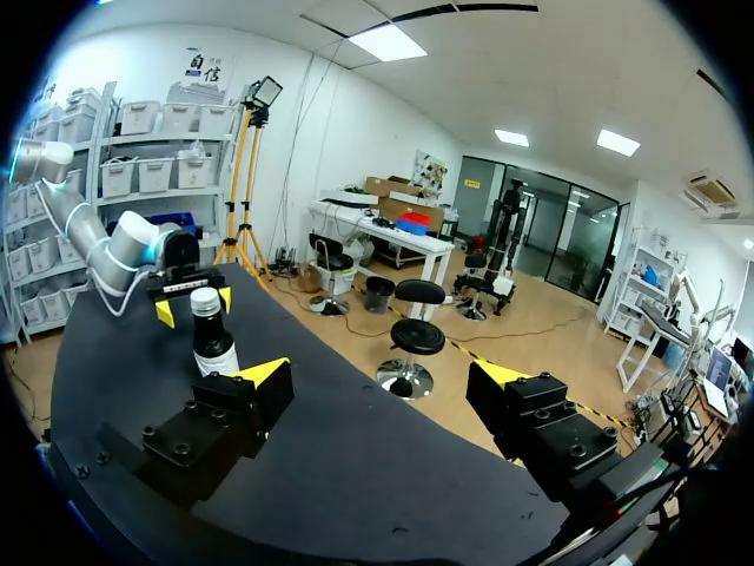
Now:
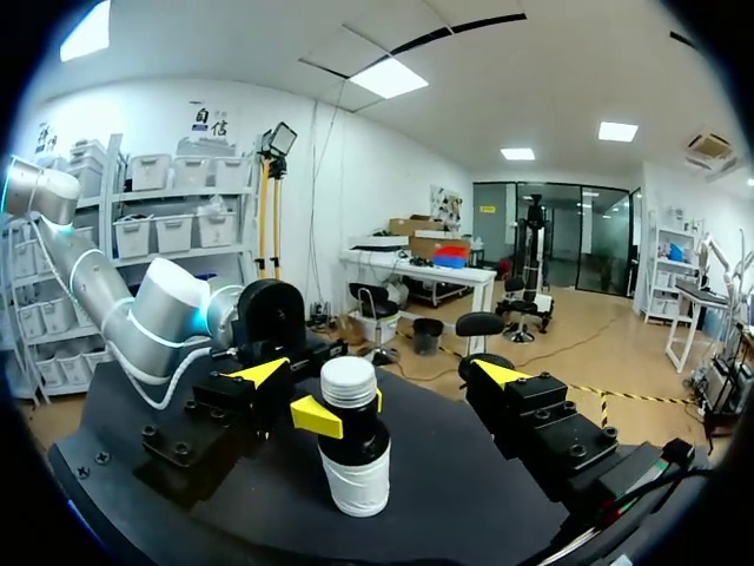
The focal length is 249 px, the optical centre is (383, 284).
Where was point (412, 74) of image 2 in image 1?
[412, 43]
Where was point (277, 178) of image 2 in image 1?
[258, 127]
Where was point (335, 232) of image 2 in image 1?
[310, 183]
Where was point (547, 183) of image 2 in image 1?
[537, 173]
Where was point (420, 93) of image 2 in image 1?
[417, 61]
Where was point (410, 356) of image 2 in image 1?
[360, 311]
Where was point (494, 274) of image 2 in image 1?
[454, 247]
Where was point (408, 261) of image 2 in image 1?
[371, 220]
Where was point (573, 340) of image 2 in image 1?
[525, 328]
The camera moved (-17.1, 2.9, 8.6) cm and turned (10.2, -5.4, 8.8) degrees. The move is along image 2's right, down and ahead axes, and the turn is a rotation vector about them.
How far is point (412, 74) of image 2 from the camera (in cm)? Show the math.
In image 1: (412, 43)
Lens distortion: too large to triangulate
Depth ≈ 164.7 cm
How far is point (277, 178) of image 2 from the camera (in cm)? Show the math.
In image 1: (258, 127)
Lens distortion: too large to triangulate
Depth ≈ 175.5 cm
